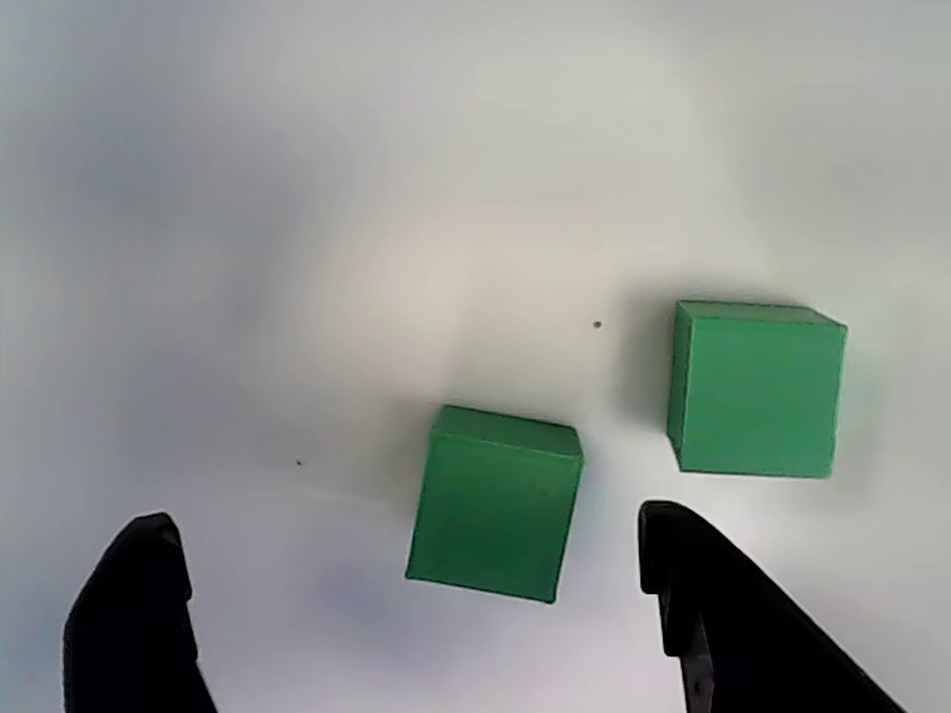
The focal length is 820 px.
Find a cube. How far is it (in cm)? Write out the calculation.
Location: (502, 474)
Edges: (422, 490), (571, 516)
Apparent size = √((571 − 422)² + (516 − 490)²) = 151 px
Physical size ≈ 2.1 cm
Distance = focal length × physical size ÷ apparent size = 820 × 2.1 ÷ 151 = 11.4 cm
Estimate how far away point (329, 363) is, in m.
0.125
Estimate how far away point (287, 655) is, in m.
0.127
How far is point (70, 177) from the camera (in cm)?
12.2
